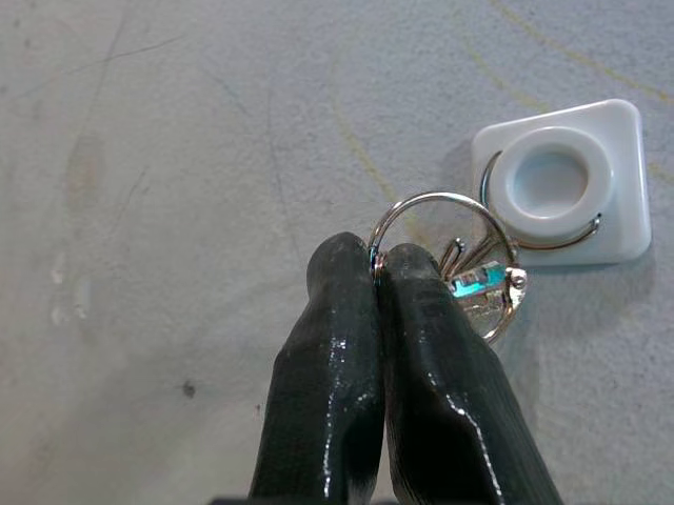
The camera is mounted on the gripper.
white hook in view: Yes
